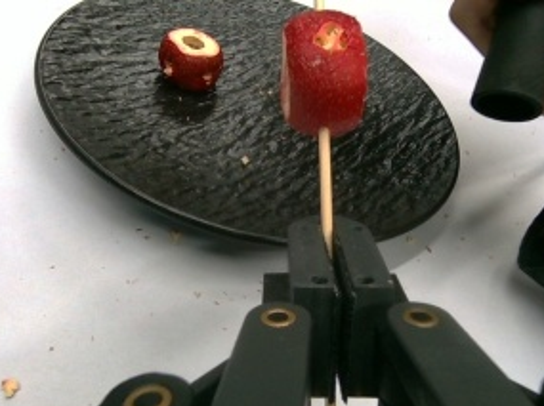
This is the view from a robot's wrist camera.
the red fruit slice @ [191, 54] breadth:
3 cm
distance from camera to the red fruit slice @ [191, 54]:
20 cm
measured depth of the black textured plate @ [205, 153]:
18 cm
